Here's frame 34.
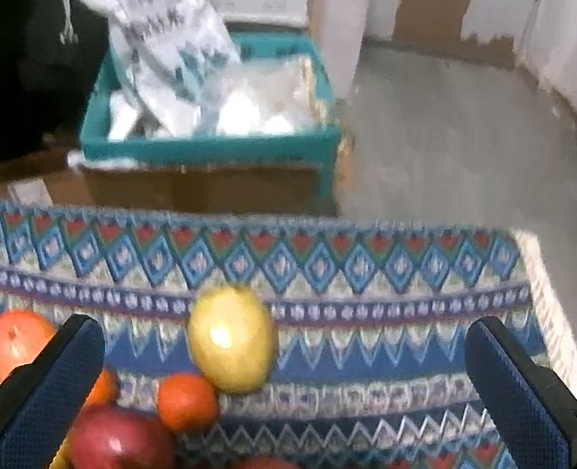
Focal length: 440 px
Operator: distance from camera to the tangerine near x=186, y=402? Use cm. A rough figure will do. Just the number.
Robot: 28
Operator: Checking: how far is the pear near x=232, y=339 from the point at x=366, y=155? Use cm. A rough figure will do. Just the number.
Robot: 91
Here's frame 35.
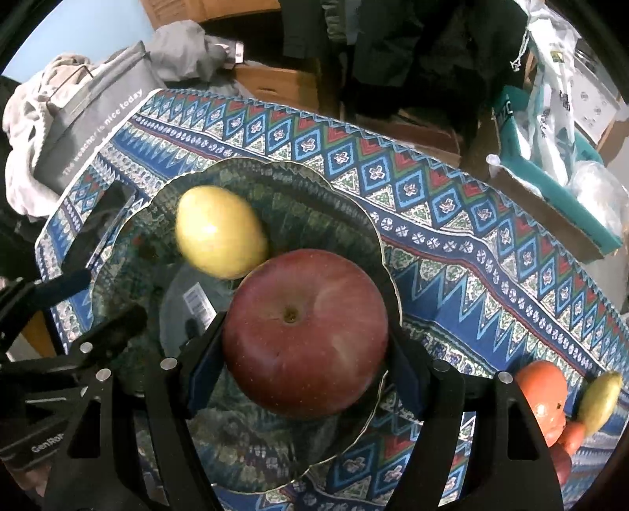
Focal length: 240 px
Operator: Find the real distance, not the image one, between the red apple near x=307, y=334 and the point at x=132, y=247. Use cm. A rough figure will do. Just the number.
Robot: 20
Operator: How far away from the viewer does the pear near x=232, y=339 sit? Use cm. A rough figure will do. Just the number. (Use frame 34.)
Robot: 29
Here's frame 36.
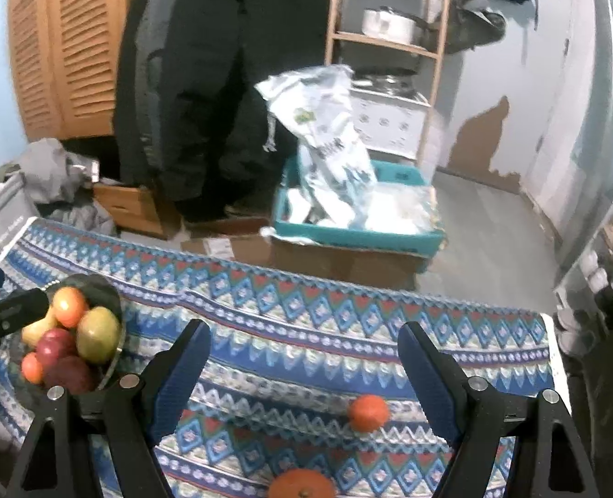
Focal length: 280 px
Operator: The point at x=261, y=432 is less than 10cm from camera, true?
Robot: No
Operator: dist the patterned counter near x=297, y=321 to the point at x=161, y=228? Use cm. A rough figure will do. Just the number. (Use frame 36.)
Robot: 75
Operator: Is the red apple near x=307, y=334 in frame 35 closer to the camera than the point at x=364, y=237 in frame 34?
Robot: Yes
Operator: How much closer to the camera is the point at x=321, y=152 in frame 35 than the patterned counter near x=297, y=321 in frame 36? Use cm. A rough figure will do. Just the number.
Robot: 15
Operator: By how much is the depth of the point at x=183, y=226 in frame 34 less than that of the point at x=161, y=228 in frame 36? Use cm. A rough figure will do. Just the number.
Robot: 51
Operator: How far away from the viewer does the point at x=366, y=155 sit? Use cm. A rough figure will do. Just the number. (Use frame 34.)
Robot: 113
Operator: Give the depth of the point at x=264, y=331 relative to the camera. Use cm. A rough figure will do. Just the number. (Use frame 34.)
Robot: 30
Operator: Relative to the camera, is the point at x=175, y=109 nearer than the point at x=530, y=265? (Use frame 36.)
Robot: Yes
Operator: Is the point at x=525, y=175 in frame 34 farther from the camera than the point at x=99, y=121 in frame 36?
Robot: Yes
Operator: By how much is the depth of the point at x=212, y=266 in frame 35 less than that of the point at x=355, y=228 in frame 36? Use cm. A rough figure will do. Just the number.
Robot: 42
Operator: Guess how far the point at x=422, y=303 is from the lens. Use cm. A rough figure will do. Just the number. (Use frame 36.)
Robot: 38
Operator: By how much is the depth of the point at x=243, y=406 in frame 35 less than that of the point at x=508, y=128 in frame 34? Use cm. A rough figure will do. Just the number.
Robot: 114
